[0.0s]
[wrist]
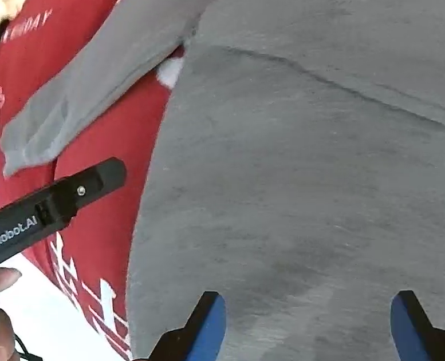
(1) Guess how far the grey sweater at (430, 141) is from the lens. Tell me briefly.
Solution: Approximately 120 millimetres.
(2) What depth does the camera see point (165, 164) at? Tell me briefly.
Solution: 207 millimetres, roughly.
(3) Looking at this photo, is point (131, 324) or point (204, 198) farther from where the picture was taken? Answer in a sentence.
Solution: Point (131, 324) lies farther out.
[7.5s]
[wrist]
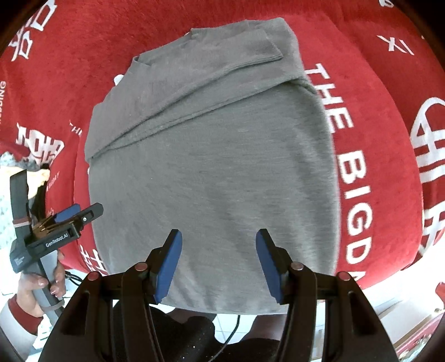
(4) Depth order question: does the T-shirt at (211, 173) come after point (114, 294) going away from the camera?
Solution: Yes.
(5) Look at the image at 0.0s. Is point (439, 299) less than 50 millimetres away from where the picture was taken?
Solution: No.
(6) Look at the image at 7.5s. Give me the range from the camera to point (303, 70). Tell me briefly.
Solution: Close to 158 millimetres.
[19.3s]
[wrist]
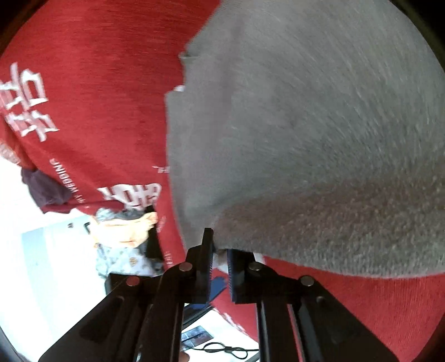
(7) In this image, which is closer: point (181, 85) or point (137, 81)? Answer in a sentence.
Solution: That would be point (137, 81).
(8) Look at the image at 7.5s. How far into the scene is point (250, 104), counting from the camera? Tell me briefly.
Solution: About 185 millimetres.
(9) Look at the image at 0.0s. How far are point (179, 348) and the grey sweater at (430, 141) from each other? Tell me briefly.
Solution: roughly 116 millimetres
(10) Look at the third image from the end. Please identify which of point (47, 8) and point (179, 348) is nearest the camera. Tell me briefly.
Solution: Going with point (179, 348).
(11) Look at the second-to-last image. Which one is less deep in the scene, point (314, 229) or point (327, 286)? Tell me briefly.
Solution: Point (327, 286), by the look of it.
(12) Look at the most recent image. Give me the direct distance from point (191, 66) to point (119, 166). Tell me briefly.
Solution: Just about 353 millimetres.
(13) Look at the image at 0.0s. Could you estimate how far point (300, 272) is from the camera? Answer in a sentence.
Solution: The depth is 149 millimetres.
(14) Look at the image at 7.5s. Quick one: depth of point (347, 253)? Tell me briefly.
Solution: Looks like 147 millimetres.
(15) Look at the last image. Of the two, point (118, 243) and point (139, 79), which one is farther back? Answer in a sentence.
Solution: Point (118, 243) is further away.
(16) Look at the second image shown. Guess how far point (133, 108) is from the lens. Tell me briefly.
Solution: Estimated at 265 millimetres.
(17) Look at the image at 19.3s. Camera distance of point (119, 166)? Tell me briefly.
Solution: Close to 427 millimetres.
